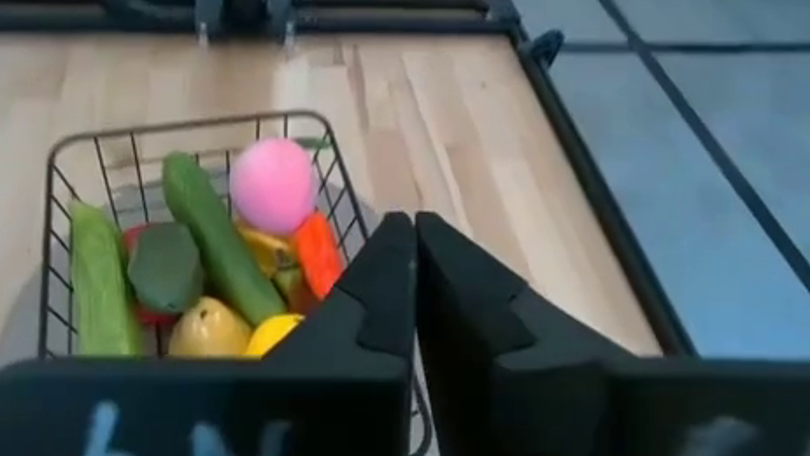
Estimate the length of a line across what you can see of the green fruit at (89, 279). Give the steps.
True size ≈ 3.8 cm
Opposite edges: (71, 281), (124, 276)
Size in pixels = √((124 - 71)² + (281 - 276)²) = 53 px
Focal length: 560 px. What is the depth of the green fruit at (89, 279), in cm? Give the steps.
Depth = focal length × true size / size in pixels = 560 × 3.8 / 53 = 40.2 cm
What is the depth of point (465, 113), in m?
0.70
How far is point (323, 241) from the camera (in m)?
0.45
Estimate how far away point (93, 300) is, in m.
0.39
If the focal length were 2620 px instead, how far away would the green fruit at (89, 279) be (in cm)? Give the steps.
Depth = focal length × true size / size in pixels = 2620 × 3.8 / 53 = 187.8 cm
